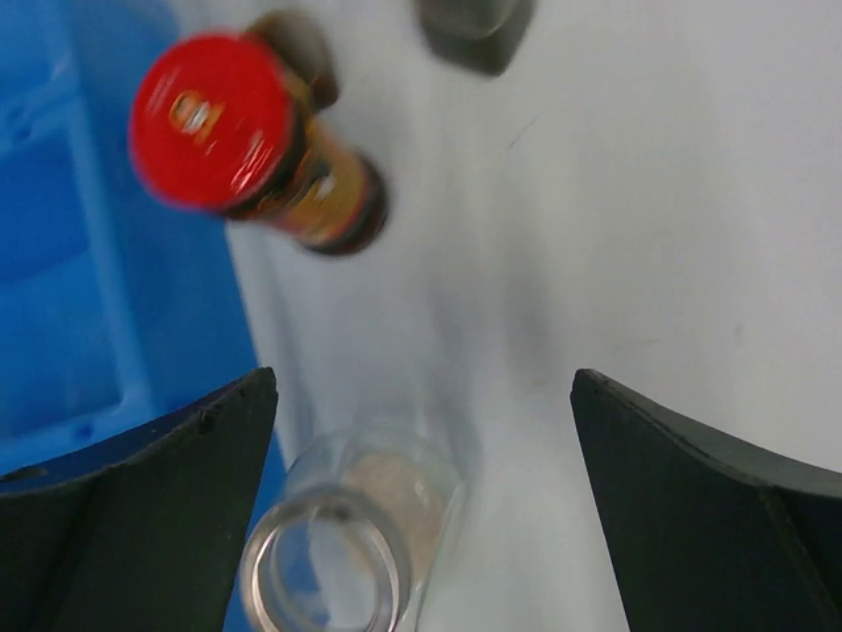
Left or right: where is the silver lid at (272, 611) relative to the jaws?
left

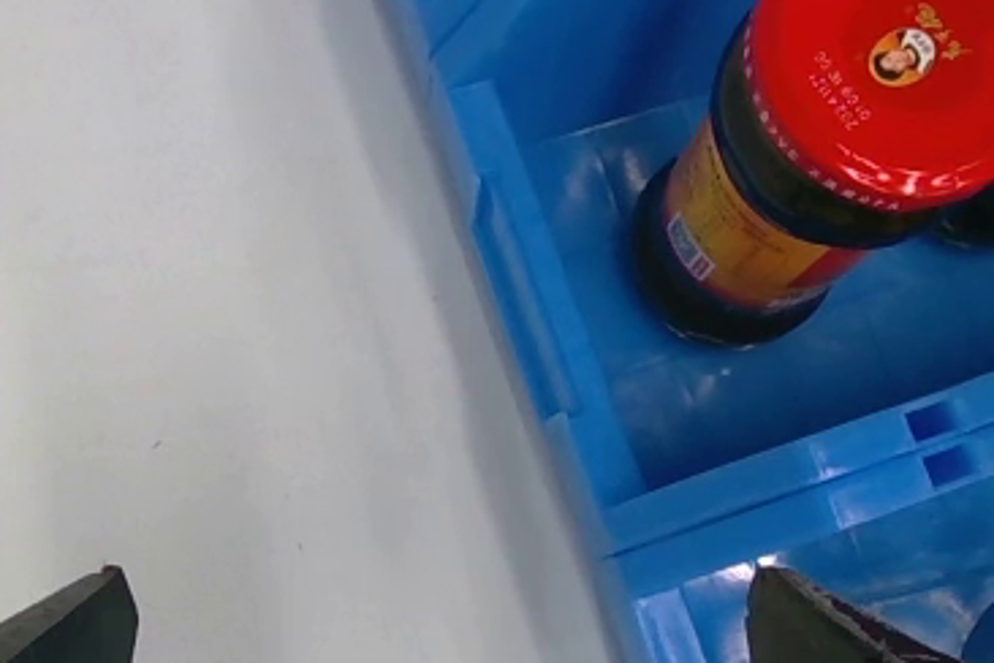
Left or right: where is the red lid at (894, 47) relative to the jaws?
right

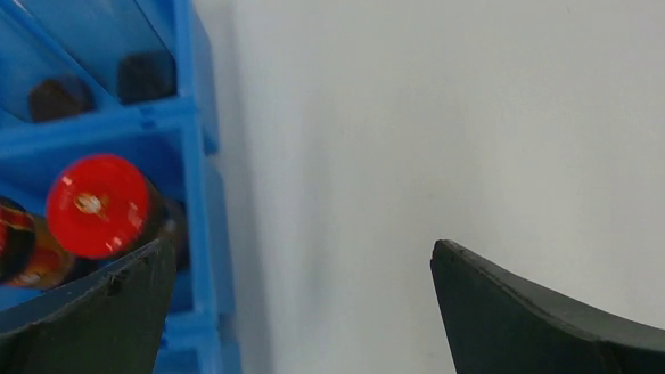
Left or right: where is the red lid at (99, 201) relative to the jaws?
left

